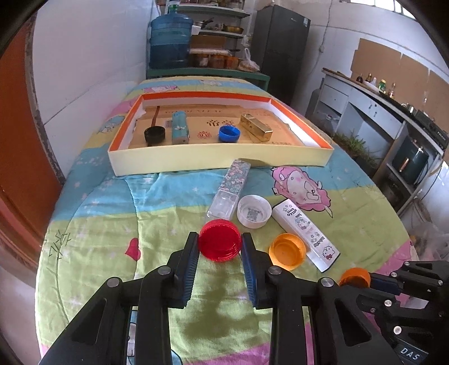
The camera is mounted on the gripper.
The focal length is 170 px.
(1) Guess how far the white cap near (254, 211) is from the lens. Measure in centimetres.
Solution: 15.4 centimetres
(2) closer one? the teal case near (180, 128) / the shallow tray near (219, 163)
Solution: the shallow tray
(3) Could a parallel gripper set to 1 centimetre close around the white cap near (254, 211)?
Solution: no
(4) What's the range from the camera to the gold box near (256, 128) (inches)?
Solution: 10.0 inches
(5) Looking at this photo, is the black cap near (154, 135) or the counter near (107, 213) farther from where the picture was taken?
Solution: the black cap
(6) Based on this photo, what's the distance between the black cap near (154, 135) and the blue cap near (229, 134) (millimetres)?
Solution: 108 millimetres
